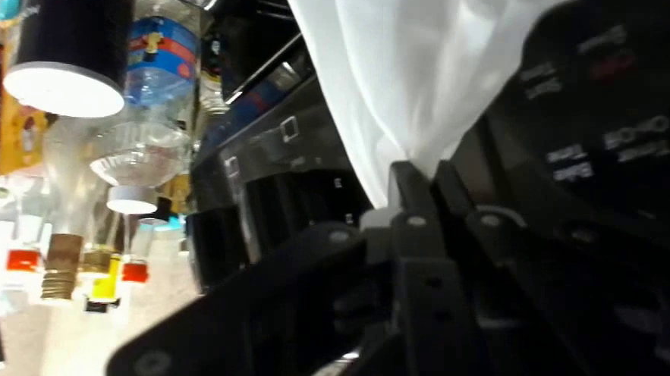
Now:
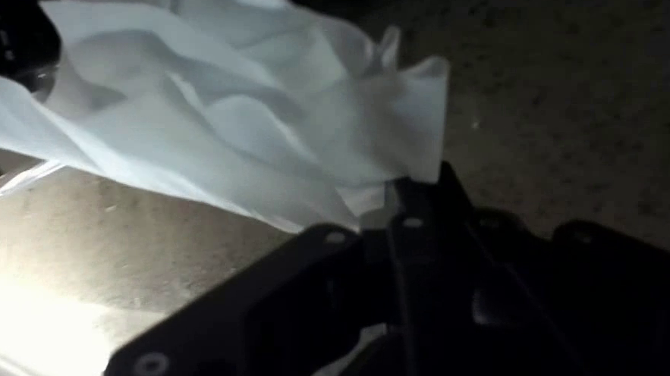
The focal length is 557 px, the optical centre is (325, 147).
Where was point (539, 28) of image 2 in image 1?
out of view
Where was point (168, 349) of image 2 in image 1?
on the gripper
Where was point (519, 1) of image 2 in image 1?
out of view
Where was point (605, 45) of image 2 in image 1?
out of view
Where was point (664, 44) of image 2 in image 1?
out of view
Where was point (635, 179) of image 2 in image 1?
out of view
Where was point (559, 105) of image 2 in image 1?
out of view
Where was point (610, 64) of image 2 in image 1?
out of view
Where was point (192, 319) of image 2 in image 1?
on the gripper
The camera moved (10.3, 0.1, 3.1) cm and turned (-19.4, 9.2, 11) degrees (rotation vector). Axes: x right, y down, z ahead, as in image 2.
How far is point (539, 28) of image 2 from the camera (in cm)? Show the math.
In image 1: out of view, so can't triangulate
Depth ≈ 19.3 cm
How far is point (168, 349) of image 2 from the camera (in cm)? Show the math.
In image 1: it moves with the camera, so can't triangulate
Depth ≈ 8.8 cm
